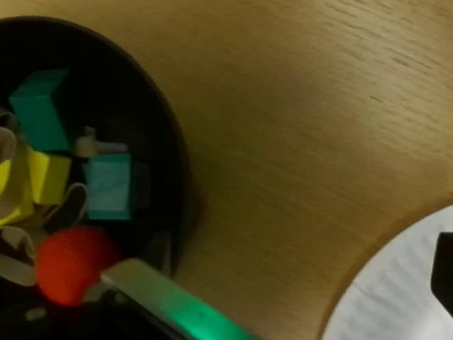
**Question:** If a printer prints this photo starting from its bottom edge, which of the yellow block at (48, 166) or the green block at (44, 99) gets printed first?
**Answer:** The yellow block

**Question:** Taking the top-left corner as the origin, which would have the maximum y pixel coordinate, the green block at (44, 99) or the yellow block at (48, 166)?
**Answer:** The yellow block

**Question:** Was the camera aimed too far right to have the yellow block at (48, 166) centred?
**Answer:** Yes

